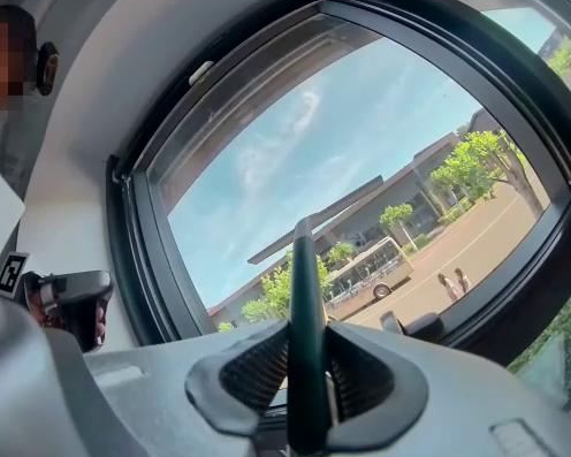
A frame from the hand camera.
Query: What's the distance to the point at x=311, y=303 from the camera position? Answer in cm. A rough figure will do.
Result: 10 cm from the camera.
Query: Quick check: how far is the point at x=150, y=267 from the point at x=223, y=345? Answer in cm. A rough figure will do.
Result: Roughly 43 cm in a straight line.
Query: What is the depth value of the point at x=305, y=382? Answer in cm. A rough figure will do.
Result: It's 7 cm away.
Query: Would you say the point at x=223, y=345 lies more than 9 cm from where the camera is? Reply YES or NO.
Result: NO
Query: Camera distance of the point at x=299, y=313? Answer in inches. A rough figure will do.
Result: That's 4 in.
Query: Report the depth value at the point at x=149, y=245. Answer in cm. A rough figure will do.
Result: Around 40 cm.
